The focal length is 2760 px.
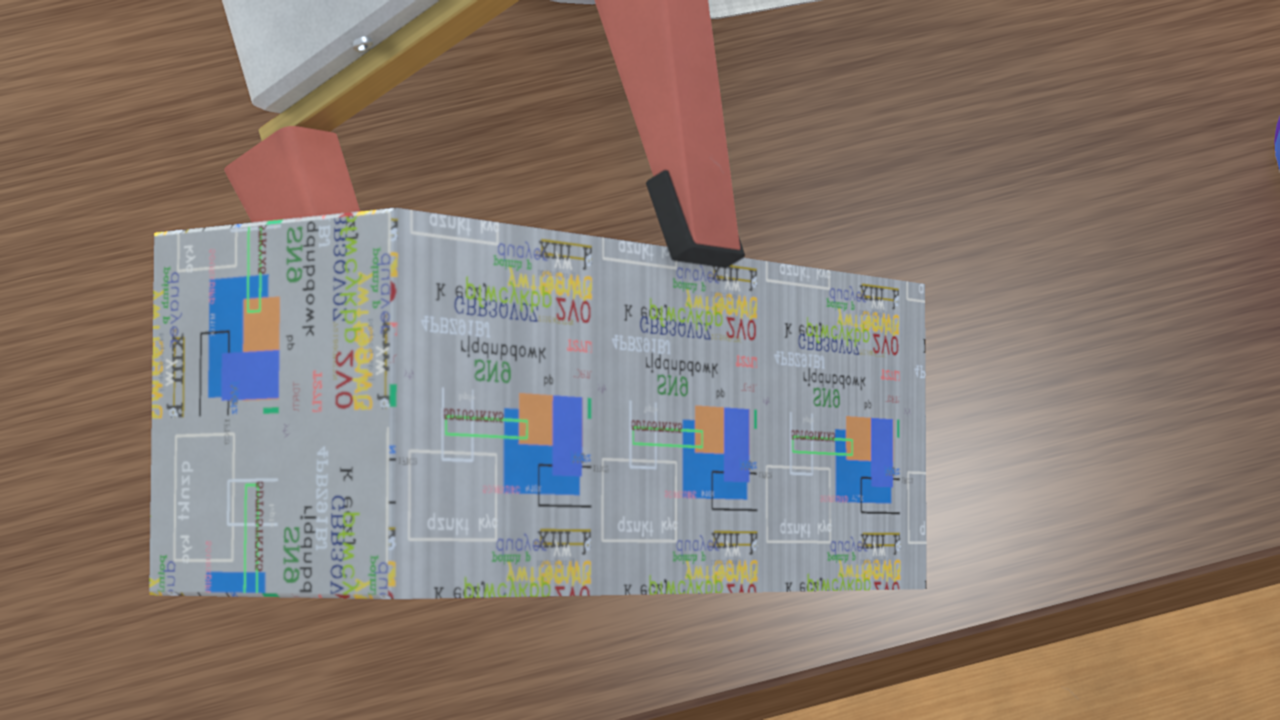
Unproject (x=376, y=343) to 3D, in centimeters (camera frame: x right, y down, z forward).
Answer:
(-5.1, -0.3, 53.4)

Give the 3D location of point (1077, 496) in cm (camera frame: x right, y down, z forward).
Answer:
(14.4, 4.5, 90.7)

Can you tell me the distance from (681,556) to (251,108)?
1.432 feet

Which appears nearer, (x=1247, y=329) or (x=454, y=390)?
(x=454, y=390)

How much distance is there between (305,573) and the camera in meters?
0.543

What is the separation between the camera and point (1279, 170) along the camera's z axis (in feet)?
3.165

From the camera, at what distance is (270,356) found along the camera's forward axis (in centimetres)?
55.2

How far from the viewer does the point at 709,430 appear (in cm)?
61.1

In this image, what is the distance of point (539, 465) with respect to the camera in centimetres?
56.4

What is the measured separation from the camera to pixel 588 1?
100.3cm

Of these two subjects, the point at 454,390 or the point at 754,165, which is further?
the point at 754,165

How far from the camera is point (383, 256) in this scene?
0.534 metres

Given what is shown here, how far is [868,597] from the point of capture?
0.889m

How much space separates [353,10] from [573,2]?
0.353 meters

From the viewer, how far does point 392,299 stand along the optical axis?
20.97 inches

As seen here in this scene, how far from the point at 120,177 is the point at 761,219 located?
22.7 cm

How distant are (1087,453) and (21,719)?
356 mm

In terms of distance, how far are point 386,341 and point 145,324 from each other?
42.9 centimetres

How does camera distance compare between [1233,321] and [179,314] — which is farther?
[1233,321]

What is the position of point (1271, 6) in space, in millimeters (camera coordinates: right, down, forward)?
(230, -129, 1006)

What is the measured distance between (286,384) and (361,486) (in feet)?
0.096
